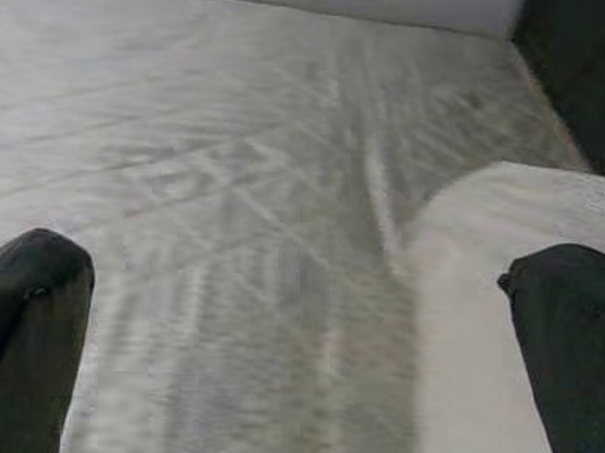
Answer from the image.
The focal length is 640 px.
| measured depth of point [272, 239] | 72.0 cm. |
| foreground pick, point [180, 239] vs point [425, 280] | Point [425, 280]. |
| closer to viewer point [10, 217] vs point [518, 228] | Point [518, 228]. |
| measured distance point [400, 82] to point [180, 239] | 55.7 cm. |
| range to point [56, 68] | 94.9 cm. |
